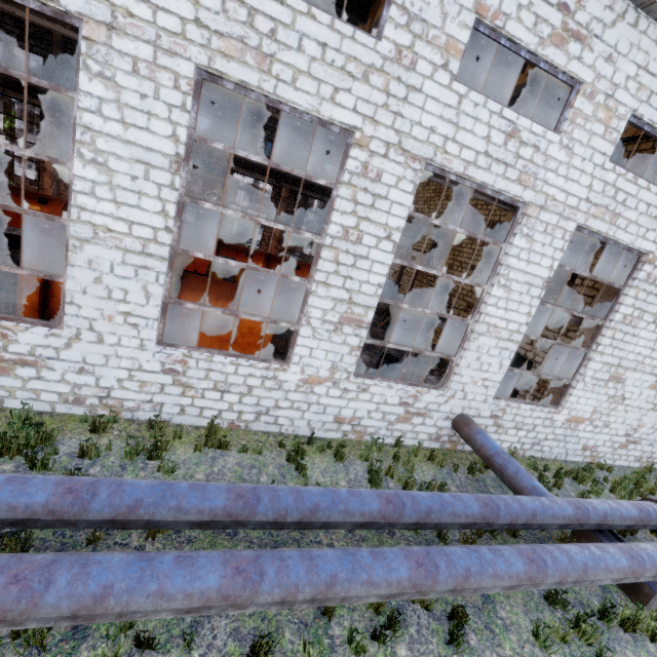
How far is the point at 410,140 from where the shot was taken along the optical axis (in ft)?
21.6

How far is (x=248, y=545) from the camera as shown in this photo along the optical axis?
17.4ft

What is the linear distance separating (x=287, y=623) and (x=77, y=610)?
2.63 m

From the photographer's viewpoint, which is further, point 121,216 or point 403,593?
point 121,216

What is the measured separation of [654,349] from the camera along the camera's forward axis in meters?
10.5

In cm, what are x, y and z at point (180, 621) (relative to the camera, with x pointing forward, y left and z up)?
(414, 187, -369)

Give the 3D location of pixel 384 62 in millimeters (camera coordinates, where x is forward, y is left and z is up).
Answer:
(6008, -1023, 4872)

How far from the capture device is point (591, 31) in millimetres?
6676

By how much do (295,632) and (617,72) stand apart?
1200 cm

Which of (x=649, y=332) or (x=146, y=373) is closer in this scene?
(x=146, y=373)

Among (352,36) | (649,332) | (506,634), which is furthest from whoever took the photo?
(649,332)

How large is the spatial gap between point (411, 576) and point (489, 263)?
14804mm

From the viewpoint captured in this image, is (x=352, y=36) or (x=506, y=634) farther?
(x=352, y=36)

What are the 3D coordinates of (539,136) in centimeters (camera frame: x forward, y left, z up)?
(718, -461, 421)

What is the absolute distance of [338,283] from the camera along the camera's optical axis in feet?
23.9

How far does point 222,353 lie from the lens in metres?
7.36

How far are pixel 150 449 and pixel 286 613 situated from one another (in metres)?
3.94

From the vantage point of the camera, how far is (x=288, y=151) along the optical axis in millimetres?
22438

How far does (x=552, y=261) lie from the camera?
841 centimetres

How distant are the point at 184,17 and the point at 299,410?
7694mm

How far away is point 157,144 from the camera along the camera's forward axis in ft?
18.5

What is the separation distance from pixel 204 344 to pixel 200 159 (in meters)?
16.9

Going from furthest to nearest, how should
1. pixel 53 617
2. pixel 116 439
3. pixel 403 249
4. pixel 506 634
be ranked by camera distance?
pixel 403 249, pixel 116 439, pixel 506 634, pixel 53 617
